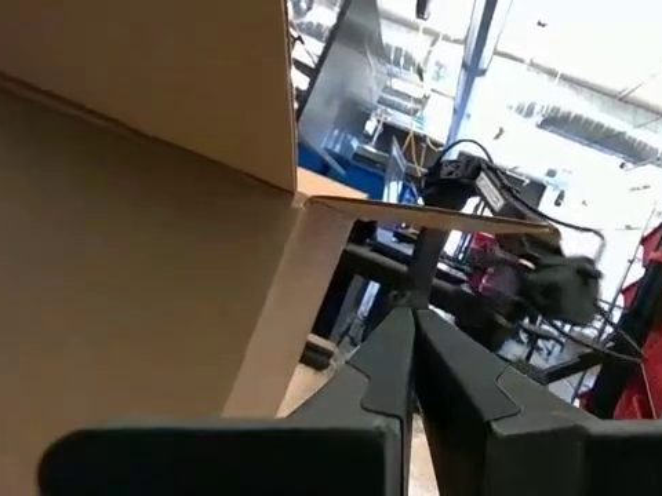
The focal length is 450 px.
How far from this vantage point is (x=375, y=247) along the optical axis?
4.240 ft

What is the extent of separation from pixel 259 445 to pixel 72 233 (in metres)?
0.262

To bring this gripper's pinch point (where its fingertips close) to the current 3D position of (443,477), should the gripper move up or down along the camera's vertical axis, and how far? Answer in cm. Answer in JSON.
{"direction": "down", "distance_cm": 2.1}

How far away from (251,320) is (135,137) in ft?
0.384

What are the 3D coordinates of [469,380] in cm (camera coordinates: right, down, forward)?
(2.2, 2.1, 6.7)

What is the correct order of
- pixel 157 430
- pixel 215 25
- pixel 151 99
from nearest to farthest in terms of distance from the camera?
pixel 157 430 → pixel 215 25 → pixel 151 99

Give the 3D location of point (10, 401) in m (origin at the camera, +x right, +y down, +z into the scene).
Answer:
(-0.177, 0.086, 0.265)

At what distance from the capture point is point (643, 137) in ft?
13.369

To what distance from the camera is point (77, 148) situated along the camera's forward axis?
255mm

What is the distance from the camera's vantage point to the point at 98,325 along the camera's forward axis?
0.259 meters

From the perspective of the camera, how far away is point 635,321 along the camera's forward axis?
0.679 meters

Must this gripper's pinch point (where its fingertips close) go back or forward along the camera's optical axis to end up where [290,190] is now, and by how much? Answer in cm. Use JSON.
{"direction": "forward", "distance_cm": 13.8}

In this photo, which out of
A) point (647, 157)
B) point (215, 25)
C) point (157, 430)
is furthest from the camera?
point (647, 157)

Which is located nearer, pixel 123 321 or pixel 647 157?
pixel 123 321

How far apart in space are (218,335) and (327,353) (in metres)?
0.570

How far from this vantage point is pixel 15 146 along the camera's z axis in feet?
0.847

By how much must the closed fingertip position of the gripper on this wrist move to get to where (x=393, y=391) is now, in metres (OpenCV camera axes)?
(-0.012, 0.001, -0.043)

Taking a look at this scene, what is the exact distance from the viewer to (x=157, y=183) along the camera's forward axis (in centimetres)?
25.2

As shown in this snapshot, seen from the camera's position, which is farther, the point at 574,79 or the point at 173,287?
the point at 574,79

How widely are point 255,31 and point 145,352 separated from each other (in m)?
0.189

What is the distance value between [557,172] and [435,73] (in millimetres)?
1654

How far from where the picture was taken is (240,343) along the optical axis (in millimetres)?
254

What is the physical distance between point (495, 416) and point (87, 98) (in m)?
0.253

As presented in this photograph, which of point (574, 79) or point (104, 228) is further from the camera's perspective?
point (574, 79)

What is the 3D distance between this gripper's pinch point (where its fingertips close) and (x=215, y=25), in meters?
0.115

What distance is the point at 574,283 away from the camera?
0.453 metres

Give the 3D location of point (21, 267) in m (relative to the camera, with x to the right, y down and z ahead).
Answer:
(-0.169, 0.011, 0.261)
